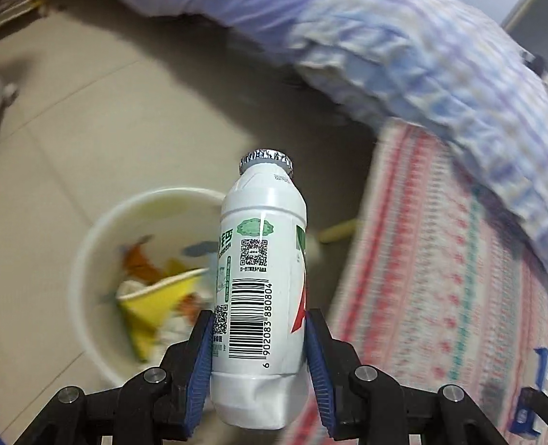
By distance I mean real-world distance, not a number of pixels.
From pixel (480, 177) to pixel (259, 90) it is 65 cm.
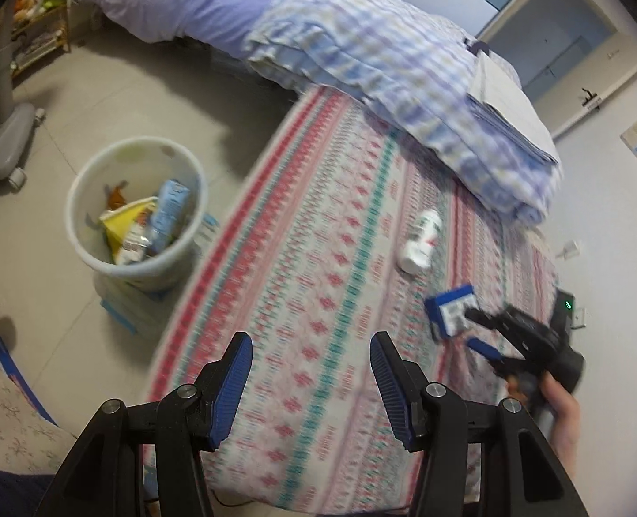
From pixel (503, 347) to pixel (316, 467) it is 36 cm.
